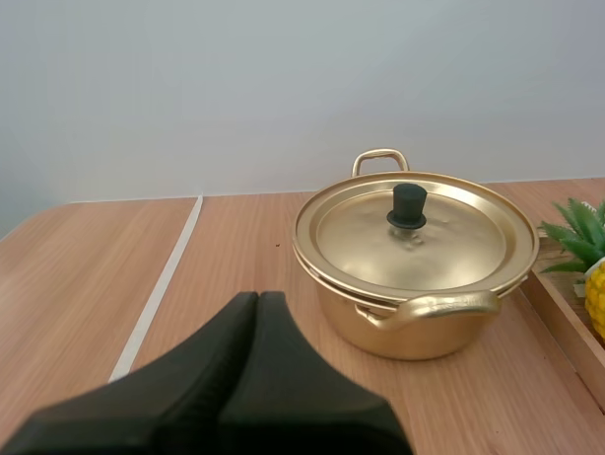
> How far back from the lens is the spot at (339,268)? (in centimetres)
25.6
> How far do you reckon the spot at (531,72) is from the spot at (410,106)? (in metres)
0.134
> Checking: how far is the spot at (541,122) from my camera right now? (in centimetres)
44.3
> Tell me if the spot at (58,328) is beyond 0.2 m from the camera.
yep
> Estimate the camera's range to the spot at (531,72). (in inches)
16.3
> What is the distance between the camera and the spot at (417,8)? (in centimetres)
38.0
